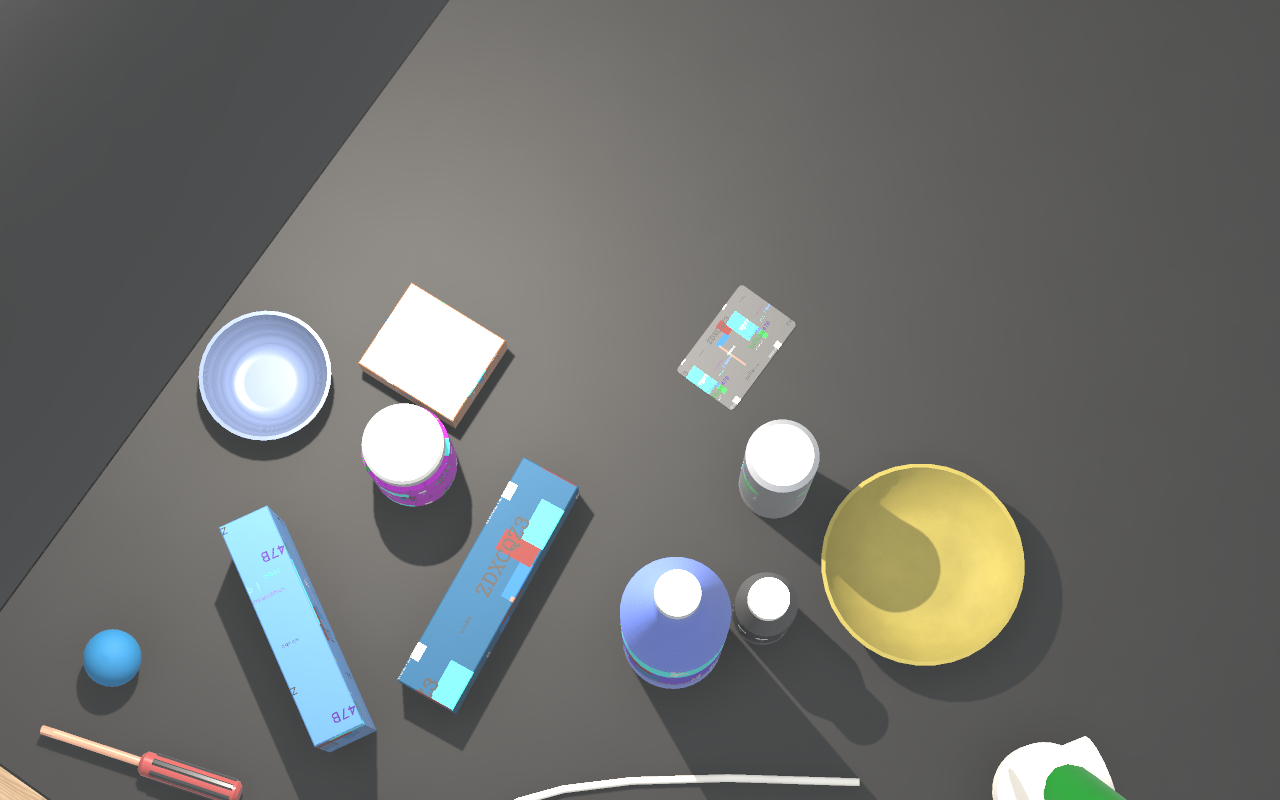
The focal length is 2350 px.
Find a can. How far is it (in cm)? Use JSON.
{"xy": [778, 468], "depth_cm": 167.2}
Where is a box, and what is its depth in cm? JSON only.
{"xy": [297, 629], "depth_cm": 170.0}
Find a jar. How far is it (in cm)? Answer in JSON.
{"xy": [409, 454], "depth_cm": 171.3}
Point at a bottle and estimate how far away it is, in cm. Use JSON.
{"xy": [764, 608], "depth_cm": 167.5}
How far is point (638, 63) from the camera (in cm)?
187.2
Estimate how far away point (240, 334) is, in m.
1.81
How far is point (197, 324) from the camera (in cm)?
231.8
